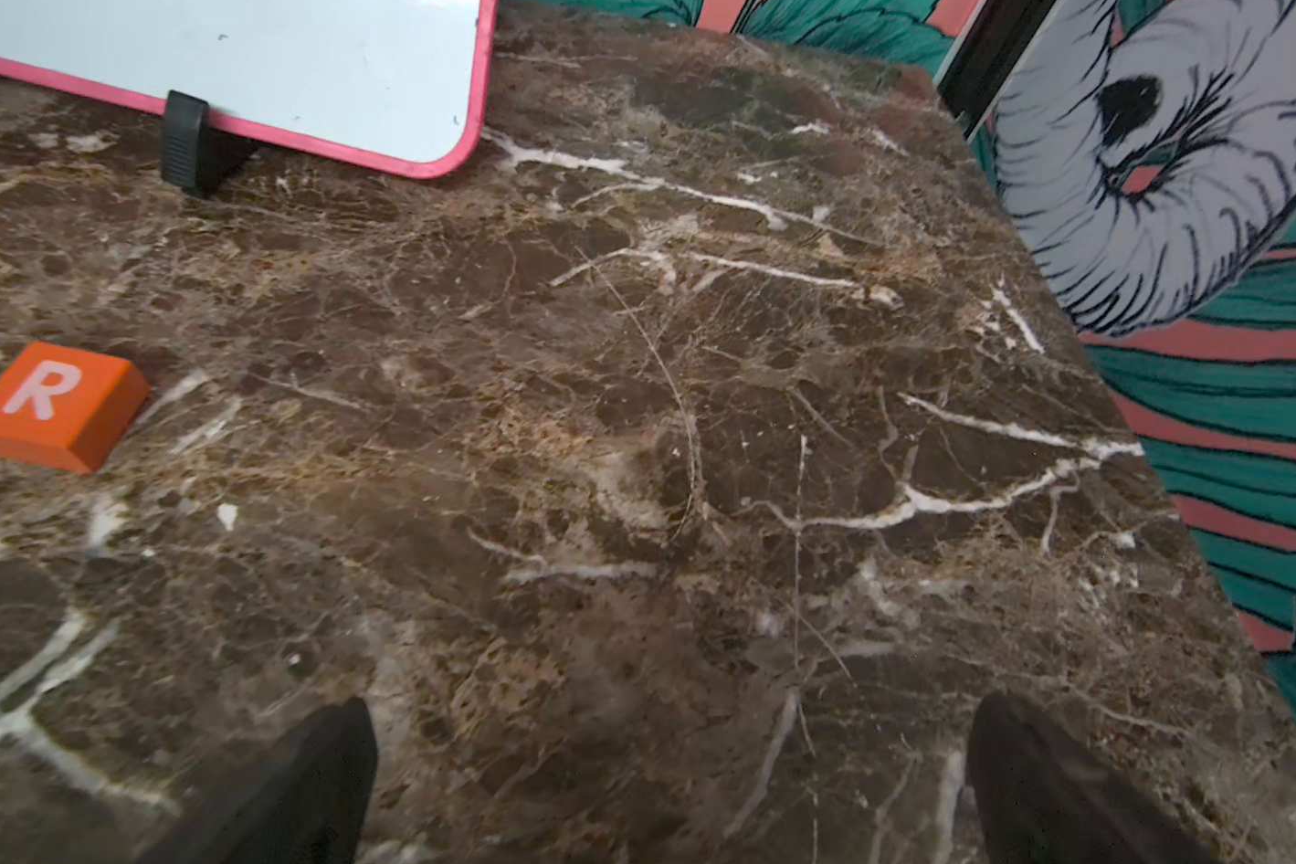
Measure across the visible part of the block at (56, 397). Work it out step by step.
Real size: about 3.3 cm
Endpoints: (43, 465), (66, 347)
Size in pixels = sqrt((66 - 43)^2 + (465 - 347)^2) = 120 px
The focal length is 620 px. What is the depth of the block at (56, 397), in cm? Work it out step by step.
Distance = focal length * real size / size in pixels = 620 * 3.3 / 120 = 17.1 cm
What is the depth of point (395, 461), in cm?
20.4
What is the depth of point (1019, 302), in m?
0.318
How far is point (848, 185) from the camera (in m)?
0.345
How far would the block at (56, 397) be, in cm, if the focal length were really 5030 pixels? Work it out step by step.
Distance = focal length * real size / size in pixels = 5030 * 3.3 / 120 = 138.3 cm
